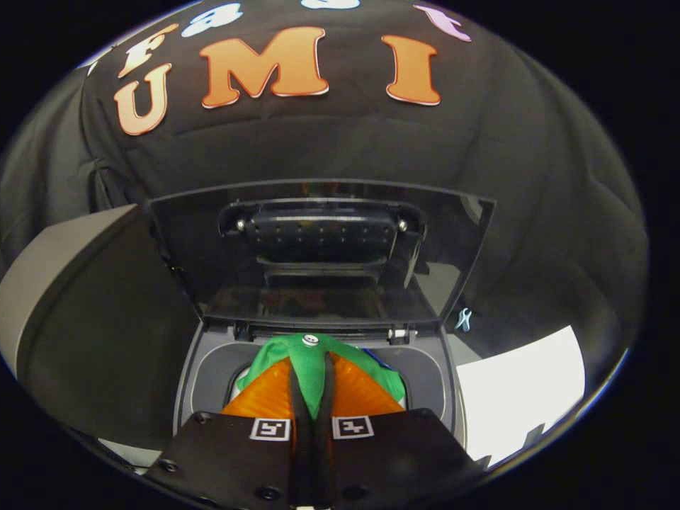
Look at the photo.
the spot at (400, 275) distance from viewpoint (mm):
247
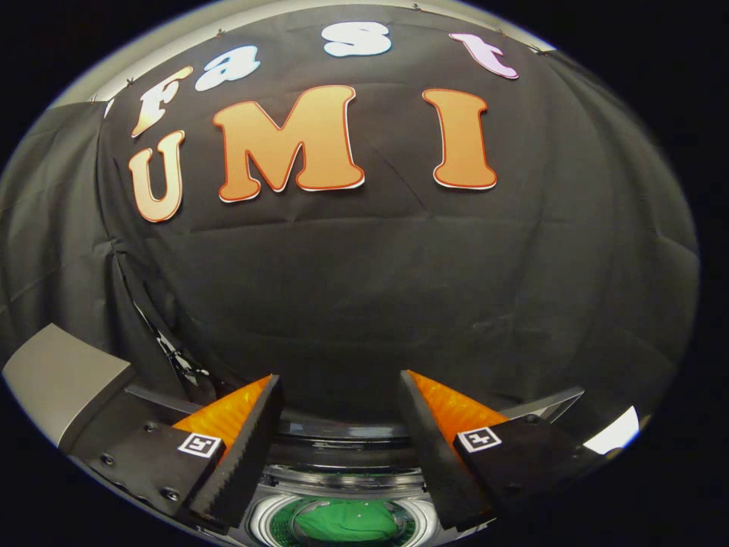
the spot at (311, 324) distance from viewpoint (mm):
696
